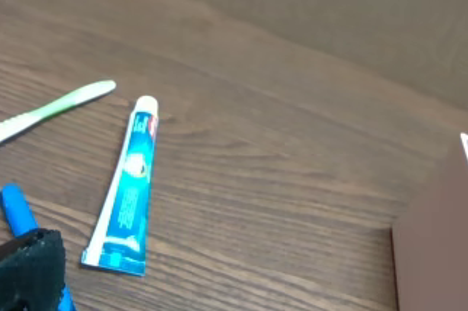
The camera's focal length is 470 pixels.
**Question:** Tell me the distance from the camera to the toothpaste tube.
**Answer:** Around 25.9 cm.

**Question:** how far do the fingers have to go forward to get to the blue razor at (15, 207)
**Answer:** Approximately 12.9 cm.

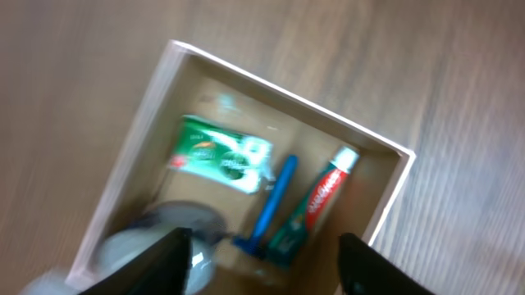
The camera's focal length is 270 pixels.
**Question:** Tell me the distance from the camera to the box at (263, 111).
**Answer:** Around 28.5 cm.

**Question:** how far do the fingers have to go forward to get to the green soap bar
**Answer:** Approximately 15.9 cm.

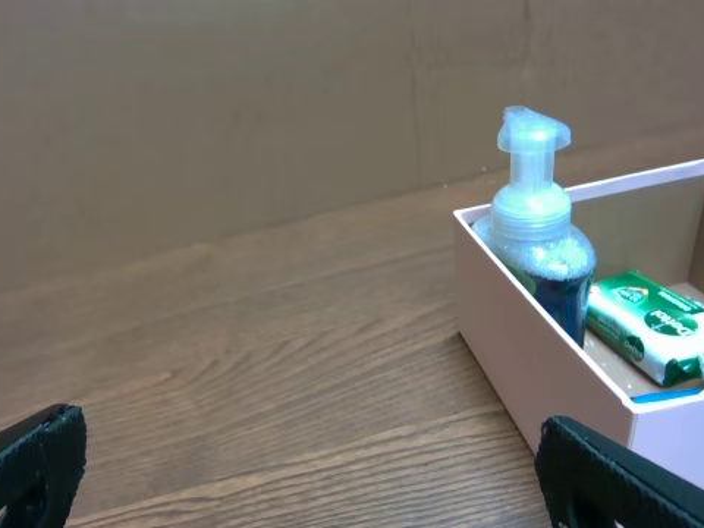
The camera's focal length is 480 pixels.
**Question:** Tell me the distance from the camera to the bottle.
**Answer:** Around 26.0 cm.

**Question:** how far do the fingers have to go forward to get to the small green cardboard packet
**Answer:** Approximately 17.7 cm.

